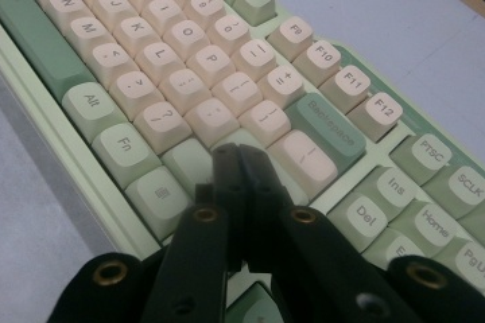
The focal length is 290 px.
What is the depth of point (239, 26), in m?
0.142
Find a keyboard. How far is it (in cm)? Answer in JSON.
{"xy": [210, 86], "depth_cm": 13.2}
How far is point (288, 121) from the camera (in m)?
0.126
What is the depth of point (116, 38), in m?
0.135
